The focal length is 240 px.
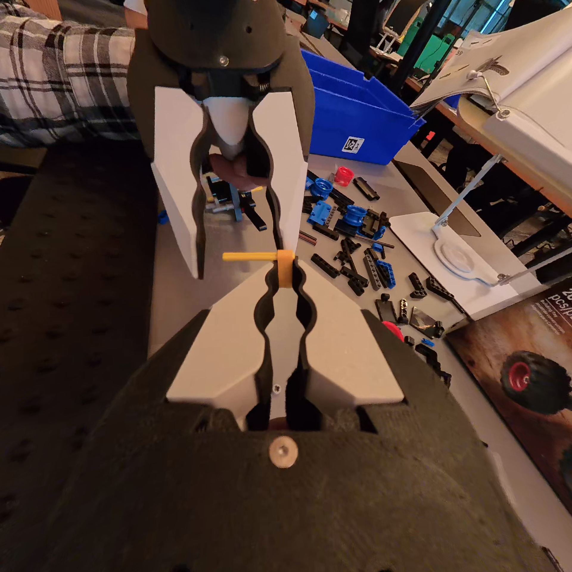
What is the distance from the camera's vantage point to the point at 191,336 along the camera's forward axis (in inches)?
3.20

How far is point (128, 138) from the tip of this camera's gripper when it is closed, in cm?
25.6

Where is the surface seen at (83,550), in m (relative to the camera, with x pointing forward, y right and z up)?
(0.038, -0.032, -0.042)

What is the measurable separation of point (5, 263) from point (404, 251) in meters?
0.439

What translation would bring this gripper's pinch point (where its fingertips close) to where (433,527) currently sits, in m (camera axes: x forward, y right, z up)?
(-0.112, 0.024, -0.055)

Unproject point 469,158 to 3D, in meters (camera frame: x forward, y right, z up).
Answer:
(1.752, 1.339, 0.930)

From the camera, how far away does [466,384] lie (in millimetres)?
266

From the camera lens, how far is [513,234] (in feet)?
7.535

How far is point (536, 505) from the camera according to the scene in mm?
213

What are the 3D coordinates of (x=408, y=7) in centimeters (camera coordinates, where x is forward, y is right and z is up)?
(226.6, 116.0, 263.1)

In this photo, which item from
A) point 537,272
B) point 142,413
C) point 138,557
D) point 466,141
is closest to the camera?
point 138,557

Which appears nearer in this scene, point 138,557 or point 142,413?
point 138,557

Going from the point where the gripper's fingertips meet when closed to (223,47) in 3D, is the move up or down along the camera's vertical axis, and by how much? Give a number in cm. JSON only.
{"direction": "up", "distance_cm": 11.4}

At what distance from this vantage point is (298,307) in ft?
0.365

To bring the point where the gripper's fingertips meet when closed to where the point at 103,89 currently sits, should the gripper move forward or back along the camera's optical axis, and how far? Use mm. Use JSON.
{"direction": "forward", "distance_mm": 68}

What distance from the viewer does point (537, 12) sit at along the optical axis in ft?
4.154

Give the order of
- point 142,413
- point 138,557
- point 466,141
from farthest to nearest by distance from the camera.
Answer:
point 466,141 > point 142,413 > point 138,557

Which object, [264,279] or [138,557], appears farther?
[264,279]

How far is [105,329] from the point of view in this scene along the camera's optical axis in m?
0.162

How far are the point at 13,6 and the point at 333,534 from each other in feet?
1.420

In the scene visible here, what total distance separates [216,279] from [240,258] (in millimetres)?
115

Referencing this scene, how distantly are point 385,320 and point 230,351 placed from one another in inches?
9.48

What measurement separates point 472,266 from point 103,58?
0.533 meters

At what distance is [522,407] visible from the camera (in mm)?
234

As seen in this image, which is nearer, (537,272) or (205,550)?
(205,550)

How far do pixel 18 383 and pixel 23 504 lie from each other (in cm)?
5.9

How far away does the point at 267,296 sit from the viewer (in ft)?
0.336
